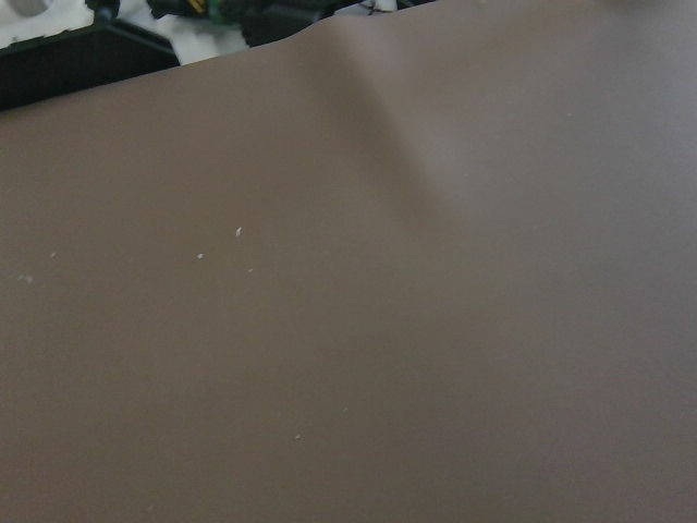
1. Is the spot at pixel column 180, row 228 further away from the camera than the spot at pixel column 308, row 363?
yes
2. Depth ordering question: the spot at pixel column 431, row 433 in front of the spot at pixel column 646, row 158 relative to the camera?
yes
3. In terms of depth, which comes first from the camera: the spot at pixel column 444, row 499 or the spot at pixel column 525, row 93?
the spot at pixel column 444, row 499
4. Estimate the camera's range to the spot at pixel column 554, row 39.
~48.4 centimetres
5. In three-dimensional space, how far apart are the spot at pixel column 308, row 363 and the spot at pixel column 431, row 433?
~9.4 centimetres
